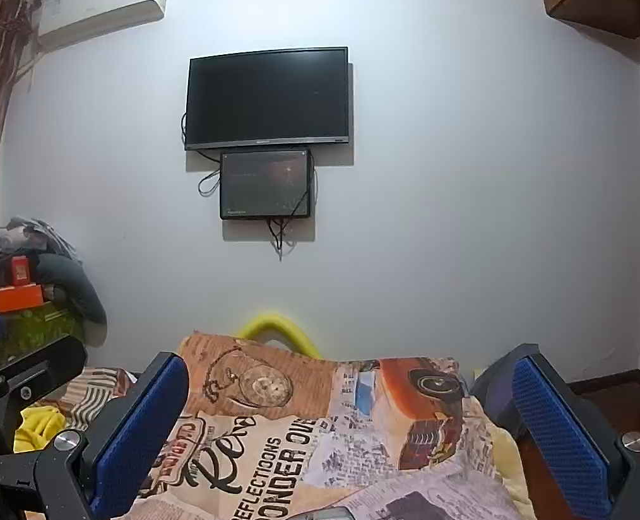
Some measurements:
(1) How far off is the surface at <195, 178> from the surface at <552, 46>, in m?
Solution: Around 1.888 m, point to point.
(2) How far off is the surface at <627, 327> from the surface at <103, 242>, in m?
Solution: Around 2.818 m, point to point.
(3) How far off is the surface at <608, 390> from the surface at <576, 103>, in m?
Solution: Around 1.574 m, point to point.
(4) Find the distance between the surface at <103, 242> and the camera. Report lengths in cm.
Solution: About 174.5 cm from the camera.
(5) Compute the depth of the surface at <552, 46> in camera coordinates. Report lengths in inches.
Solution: It's roughly 59.1 in from the lens.
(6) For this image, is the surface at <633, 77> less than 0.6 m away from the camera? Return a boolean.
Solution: false
